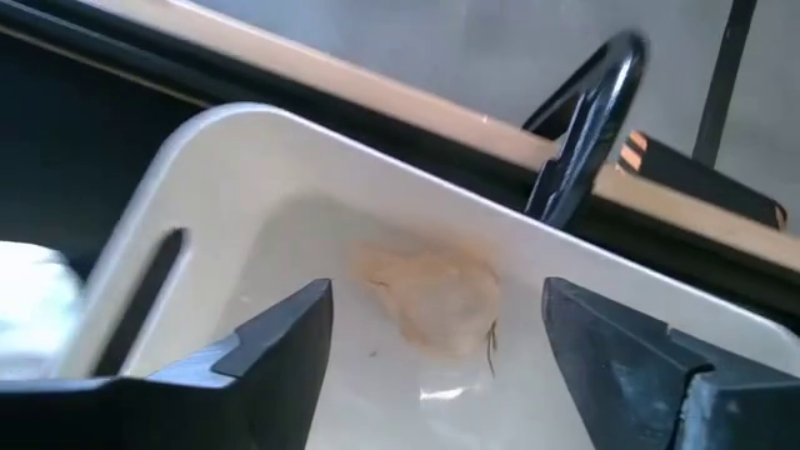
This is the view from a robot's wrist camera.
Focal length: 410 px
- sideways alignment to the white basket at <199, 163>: 6.9 cm to the left
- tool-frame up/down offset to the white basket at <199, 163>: 3.3 cm up
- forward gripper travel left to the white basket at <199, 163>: 1.6 cm
